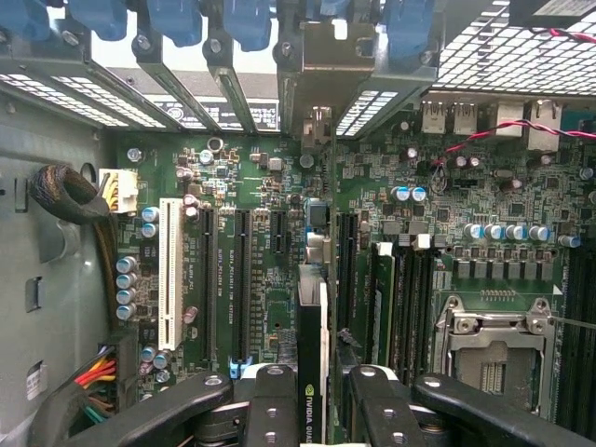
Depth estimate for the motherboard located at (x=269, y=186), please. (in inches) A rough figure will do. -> 9 inches
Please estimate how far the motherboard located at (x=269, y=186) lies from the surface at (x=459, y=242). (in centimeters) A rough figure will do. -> 12 centimeters
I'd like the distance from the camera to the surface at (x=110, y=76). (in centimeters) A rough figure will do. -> 12 centimeters
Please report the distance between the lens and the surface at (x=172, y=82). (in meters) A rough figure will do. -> 0.12 meters
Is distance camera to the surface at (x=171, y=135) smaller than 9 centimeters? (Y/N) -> N
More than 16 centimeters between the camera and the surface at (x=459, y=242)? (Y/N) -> Y
